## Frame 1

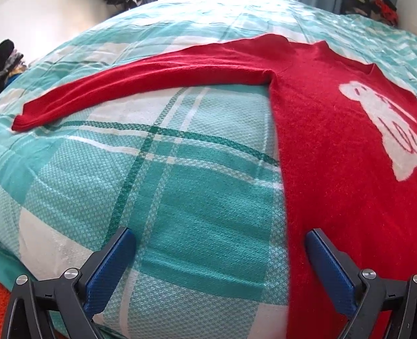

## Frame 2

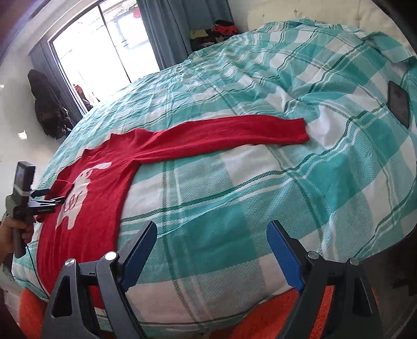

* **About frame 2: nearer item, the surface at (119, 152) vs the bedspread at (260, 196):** The bedspread at (260, 196)
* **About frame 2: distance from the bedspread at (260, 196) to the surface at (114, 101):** 1180mm
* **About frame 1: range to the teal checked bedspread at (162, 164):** 128mm
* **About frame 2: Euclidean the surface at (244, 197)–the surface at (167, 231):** 103mm
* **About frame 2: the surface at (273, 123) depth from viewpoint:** 274mm
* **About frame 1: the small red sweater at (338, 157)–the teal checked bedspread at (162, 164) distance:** 125mm
